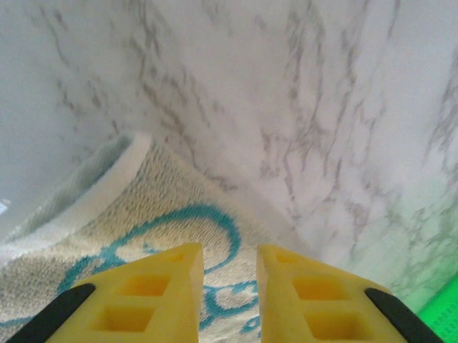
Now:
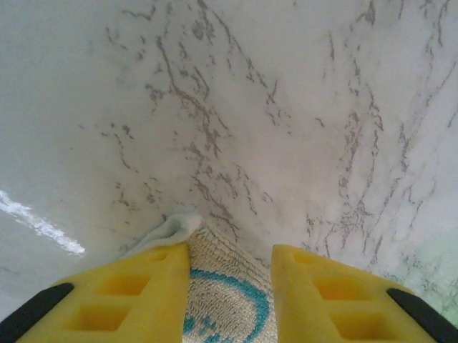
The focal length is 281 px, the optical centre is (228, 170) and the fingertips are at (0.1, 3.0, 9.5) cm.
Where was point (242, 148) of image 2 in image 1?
[185, 48]
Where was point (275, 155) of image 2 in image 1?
[220, 57]
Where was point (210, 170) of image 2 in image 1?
[155, 71]
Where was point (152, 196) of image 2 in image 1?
[97, 99]
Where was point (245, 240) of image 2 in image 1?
[202, 156]
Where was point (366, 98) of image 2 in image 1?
out of view
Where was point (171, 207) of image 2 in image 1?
[119, 114]
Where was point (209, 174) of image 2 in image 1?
[154, 76]
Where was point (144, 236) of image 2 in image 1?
[96, 146]
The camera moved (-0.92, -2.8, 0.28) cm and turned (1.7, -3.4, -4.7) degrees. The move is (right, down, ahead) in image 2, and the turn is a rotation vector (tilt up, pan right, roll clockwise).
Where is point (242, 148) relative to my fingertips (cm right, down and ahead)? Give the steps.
Match in image 1: (185, 48)
Lens distortion: small
With the camera's turn undone = (185, 48) rotated by (-1.7, 3.4, 4.7) degrees = (212, 56)
Shift in y = 56 - 148 = -92 px
Pixels from centre = 56 - 170 = -114 px
Depth = (focal length * move down - pixels from centre * move ahead) / shift = (281 * (-2.8) - (-114) * 0.28) / (-92) = (-786.8 - (-31.92)) / (-92) = -754.88 / (-92) = 8.2 cm
Right of the camera = (x - centre x) * depth / focal length = (242 - 228) * 8.2 / 281 = 0.4 cm
Down from the camera = (y - centre y) * depth / focal length = (148 - 170) * 8.2 / 281 = -0.6 cm
From the fingertips = (right, down, depth) - fingertips = (0.4, -0.6, 8.2) - (0.1, 3.0, 9.5) = (0.3, -3.6, -1.3) cm
Between the fingers? no
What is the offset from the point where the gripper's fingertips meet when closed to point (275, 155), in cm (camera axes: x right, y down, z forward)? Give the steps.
Match in image 1: (220, 57)
Lens distortion: small
With the camera's turn undone = (220, 57) rotated by (-1.7, 3.4, 4.7) degrees = (246, 67)
Shift in y = 67 - 155 = -88 px
Pixels from centre = 67 - 170 = -103 px
Depth = (focal length * move down - pixels from centre * move ahead) / shift = (281 * (-2.8) - (-103) * 0.28) / (-88) = (-786.8 - (-28.84)) / (-88) = -757.96 / (-88) = 8.6 cm
Right of the camera = (x - centre x) * depth / focal length = (275 - 228) * 8.6 / 281 = 1.4 cm
Down from the camera = (y - centre y) * depth / focal length = (155 - 170) * 8.6 / 281 = -0.5 cm
From the fingertips = (right, down, depth) - fingertips = (1.4, -0.5, 8.6) - (0.1, 3.0, 9.5) = (1.3, -3.5, -0.9) cm
Between the fingers? no
